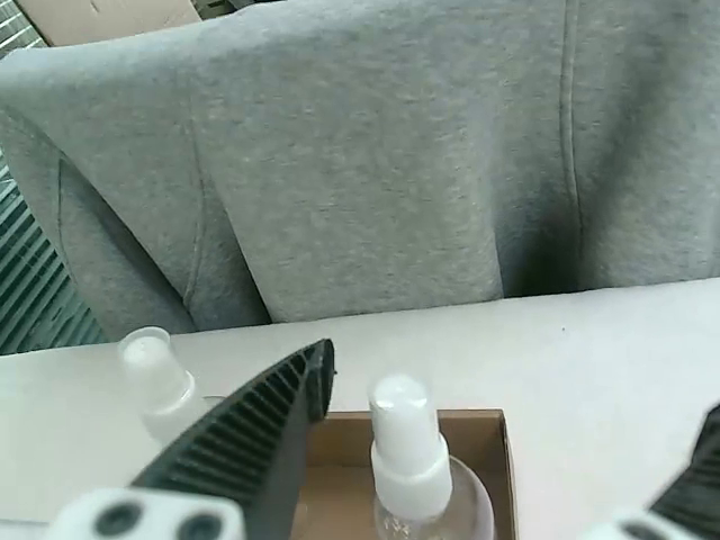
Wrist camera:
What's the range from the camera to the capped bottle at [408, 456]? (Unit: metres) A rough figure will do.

approx. 0.14 metres

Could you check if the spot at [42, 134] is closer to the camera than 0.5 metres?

yes

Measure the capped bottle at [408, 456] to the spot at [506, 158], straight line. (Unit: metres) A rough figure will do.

approx. 0.20 metres

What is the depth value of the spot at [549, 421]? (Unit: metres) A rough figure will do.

approx. 0.27 metres

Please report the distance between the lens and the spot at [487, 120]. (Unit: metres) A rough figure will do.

approx. 0.26 metres

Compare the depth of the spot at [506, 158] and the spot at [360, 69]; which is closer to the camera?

the spot at [360, 69]

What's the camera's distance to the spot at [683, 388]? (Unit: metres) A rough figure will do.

approx. 0.26 metres

